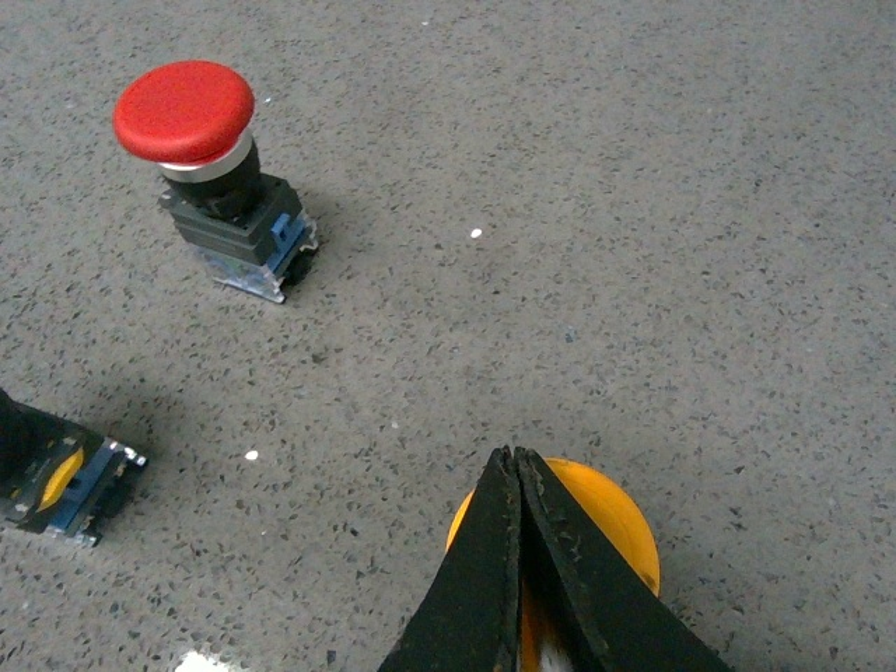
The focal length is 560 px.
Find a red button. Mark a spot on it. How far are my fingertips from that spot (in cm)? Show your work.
Where the fingertips would meet: pixel (492, 467), depth ≈ 10.0 cm
Red button: pixel (185, 112), depth ≈ 15.4 cm
Forward = object depth - fingertip depth = 15.4 - 10.0 = 5.4 cm
Right of the fingertips ≈ -8.1 cm
Down from the fingertips ≈ -8.7 cm
Distance = sqrt(forward^2 + right^2 + down^2) = sqrt(5.4^2 + (-8.1)^2 + (-8.7)^2) = 13.1 cm
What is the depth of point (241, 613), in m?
0.17
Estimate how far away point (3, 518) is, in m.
0.14
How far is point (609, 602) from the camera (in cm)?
6.4
